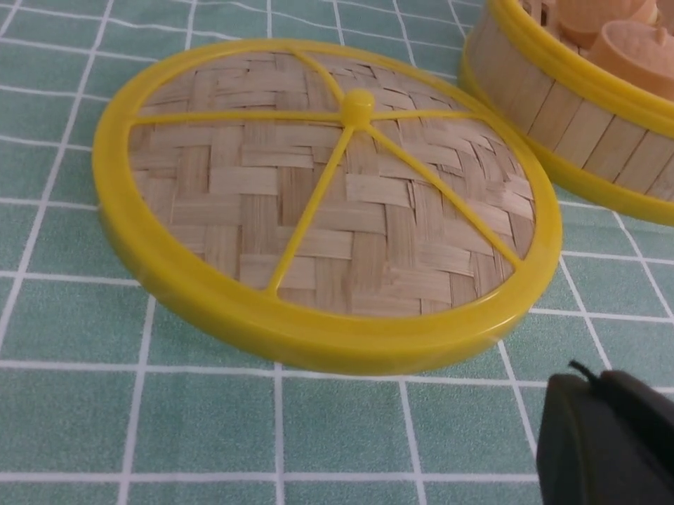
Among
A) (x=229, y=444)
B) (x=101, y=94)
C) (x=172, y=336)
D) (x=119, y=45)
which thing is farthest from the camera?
(x=119, y=45)

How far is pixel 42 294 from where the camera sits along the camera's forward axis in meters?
0.23

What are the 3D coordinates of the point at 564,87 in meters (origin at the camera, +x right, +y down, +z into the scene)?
(0.119, -0.087, 0.334)

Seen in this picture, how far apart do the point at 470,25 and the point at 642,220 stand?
21.2 centimetres

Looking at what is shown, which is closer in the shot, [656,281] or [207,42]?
[656,281]

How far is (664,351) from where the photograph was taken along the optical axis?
0.938ft

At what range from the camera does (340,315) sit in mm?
235

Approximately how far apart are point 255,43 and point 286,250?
0.542 ft

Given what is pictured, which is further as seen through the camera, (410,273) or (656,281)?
(656,281)

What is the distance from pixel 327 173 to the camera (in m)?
0.27

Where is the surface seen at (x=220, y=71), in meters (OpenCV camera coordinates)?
(-0.059, -0.091, 0.323)

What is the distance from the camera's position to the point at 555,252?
291 millimetres

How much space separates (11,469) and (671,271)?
0.31 meters

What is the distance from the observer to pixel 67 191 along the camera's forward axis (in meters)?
0.27

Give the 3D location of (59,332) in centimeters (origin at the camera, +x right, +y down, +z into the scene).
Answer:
(-9.8, 2.8, 22.5)

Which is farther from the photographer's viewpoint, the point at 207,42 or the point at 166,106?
the point at 207,42

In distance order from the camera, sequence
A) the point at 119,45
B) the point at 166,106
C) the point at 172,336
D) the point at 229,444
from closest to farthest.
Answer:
the point at 229,444
the point at 172,336
the point at 166,106
the point at 119,45

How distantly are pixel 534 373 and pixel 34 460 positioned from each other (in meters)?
0.19

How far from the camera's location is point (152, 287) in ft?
0.80

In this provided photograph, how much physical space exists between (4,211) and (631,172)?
30.4cm

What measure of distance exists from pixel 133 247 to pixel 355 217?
87mm

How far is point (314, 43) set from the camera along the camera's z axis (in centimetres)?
37.2

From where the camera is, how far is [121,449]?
0.20 meters
